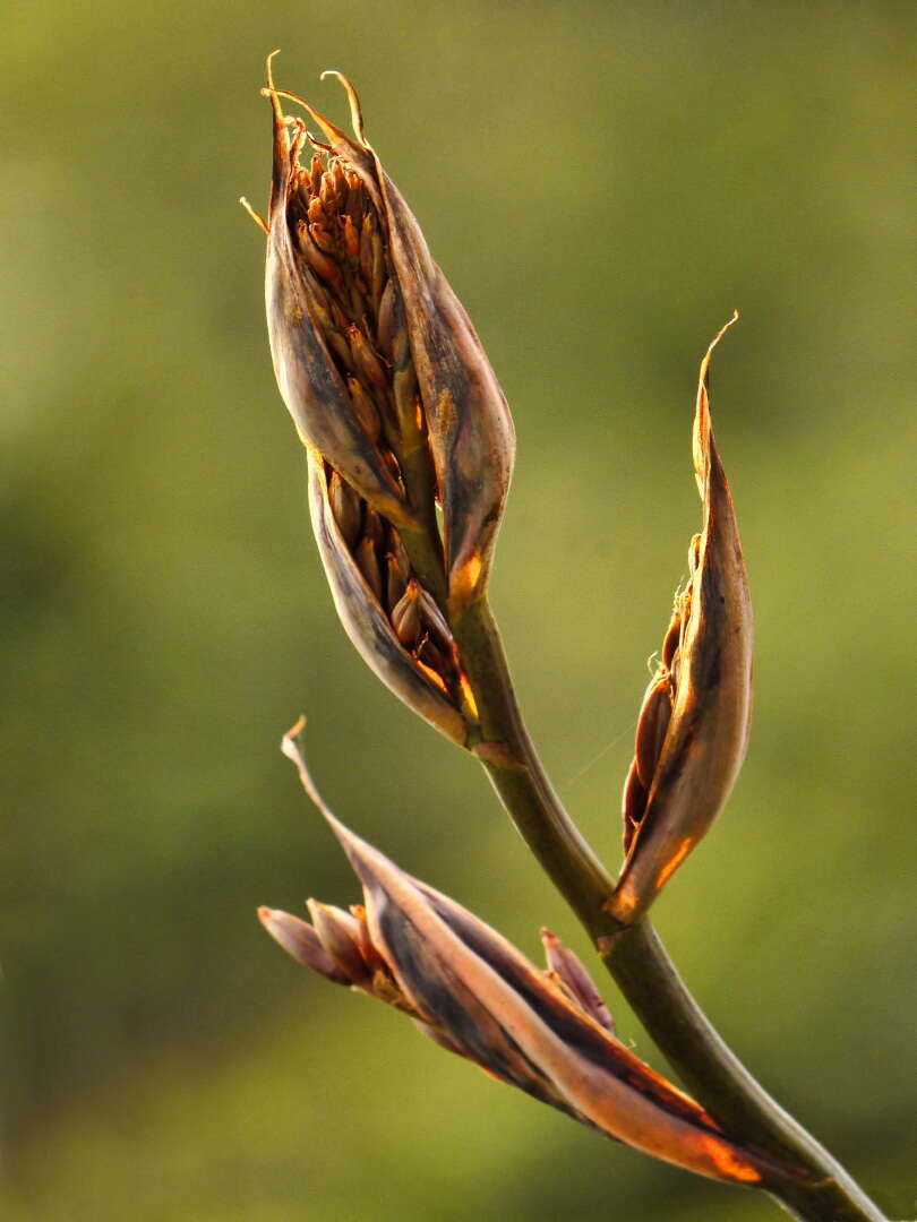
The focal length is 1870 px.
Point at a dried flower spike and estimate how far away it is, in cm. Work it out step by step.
Location: (385, 407)
Edge pixels: (268, 65), (459, 739)
Size in pixels = √((459 − 268)² + (739 − 65)²) = 701 px
Real size ≈ 12.8 cm
Distance = focal length × real size ÷ size in pixels = 1870 × 12.8 ÷ 701 = 34.1 cm
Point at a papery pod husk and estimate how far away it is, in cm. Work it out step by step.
Location: (700, 691)
Edge pixels: (631, 921), (734, 316)
Size in pixels = √((734 − 631)² + (921 − 316)²) = 614 px
Real size ≈ 11.7 cm
Distance = focal length × real size ÷ size in pixels = 1870 × 11.7 ÷ 614 = 35.6 cm
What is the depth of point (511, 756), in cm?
35.3
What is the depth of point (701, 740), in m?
0.36
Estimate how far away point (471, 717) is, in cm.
35.4
